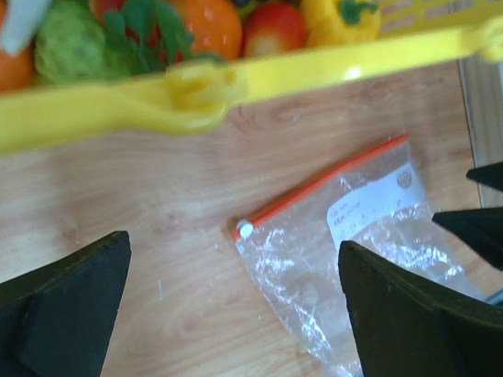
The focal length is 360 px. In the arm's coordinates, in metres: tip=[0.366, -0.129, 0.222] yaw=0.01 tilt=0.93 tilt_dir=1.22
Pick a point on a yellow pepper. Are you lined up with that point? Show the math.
Yellow pepper: at (341, 13)
Spot straight below the gripper: (141, 209)
Offset right in the image ≈ 0.160 m
Offset up in the image ≈ 0.183 m
Image right, in the arm's axes = (cos(yaw), sin(yaw)) = (cos(0.01), sin(0.01)) = (1.000, 0.010)
Image up, in the arm's axes = (-sin(yaw), cos(yaw)) = (-0.010, 1.000)
Move = offset right · image right + offset up · image up = 0.160 · (1.000, 0.010) + 0.183 · (-0.010, 1.000) = (0.158, 0.185) m
Target = tip + move = (0.366, -0.129) + (0.158, 0.185) = (0.524, 0.056) m
Distance to move = √(0.158² + 0.185²) = 0.243 m
Lined up (within 0.02 m)? 0.243 ≥ 0.02, so no
